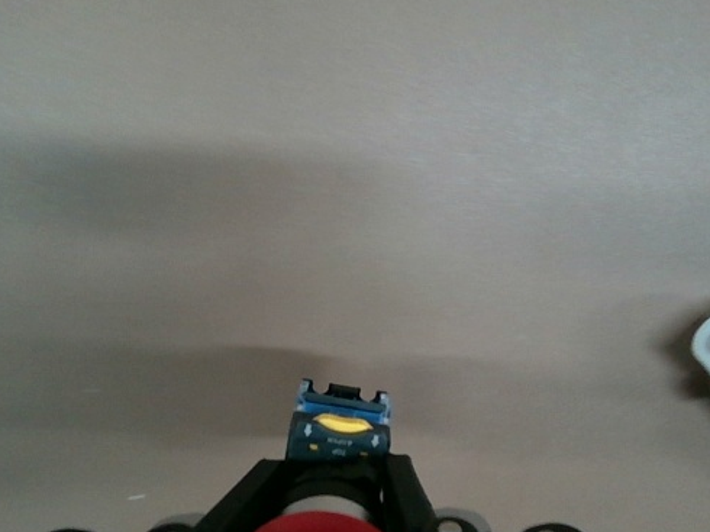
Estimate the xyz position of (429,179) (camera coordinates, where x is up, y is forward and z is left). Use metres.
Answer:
(0.035, 0.224, -0.030)

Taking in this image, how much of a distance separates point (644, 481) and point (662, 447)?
1.9 cm

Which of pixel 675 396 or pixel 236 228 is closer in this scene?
pixel 236 228

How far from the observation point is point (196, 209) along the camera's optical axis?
222 mm

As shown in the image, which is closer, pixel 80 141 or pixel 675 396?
pixel 80 141

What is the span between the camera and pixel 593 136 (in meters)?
0.223

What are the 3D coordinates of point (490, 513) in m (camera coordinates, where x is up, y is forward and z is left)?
(-0.114, 0.254, -0.062)

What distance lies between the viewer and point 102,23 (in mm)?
207

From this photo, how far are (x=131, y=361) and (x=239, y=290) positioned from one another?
54 mm

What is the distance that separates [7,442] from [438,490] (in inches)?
7.32

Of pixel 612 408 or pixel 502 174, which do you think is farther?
pixel 612 408

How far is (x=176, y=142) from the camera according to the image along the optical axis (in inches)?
8.52

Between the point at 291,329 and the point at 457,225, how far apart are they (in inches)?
3.15

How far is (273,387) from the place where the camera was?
238 millimetres

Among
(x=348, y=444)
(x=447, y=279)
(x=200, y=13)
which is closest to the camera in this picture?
(x=348, y=444)

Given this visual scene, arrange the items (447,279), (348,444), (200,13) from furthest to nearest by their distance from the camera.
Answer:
(447,279) > (200,13) > (348,444)

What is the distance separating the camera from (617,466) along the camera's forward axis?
0.830 ft

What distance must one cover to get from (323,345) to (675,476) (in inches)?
6.96

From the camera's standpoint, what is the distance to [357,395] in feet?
0.547

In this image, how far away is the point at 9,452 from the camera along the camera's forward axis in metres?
0.237

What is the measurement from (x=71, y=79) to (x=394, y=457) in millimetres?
178

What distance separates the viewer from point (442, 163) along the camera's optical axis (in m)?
0.223

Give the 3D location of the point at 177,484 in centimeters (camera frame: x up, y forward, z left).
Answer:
(-9.5, 24.4, 7.7)
